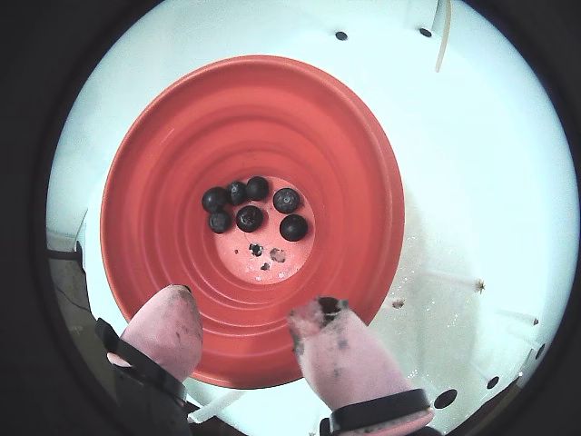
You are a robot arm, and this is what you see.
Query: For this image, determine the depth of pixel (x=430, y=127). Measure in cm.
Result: 17.8 centimetres
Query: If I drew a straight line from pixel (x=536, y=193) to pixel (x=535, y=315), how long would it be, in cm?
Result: 6.3 centimetres
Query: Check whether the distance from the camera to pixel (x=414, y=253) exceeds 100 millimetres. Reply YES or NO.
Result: YES
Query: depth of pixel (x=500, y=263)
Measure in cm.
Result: 16.6 centimetres
